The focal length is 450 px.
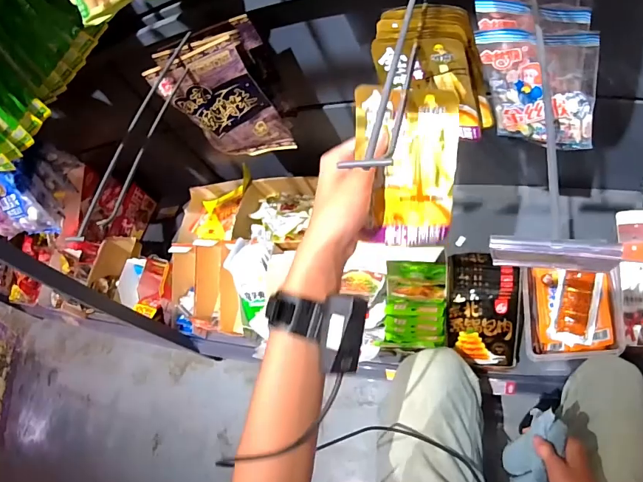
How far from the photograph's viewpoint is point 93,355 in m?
1.36

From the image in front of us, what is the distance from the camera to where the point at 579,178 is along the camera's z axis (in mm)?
807

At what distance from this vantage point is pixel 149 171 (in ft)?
3.88

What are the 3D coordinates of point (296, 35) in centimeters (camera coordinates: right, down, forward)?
(-4.8, -32.3, 66.3)

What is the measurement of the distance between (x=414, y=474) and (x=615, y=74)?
653mm

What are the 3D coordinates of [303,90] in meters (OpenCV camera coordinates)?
(-0.037, -0.259, 0.753)

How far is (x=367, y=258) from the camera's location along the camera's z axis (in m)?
0.78

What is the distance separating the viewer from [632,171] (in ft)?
2.40

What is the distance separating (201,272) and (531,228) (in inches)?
27.74

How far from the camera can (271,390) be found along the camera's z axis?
0.38m

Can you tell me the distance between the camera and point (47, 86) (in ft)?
1.91

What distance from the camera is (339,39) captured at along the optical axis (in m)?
0.64

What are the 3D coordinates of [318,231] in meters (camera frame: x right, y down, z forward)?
(-0.003, -0.009, 0.399)

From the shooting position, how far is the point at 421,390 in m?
0.62
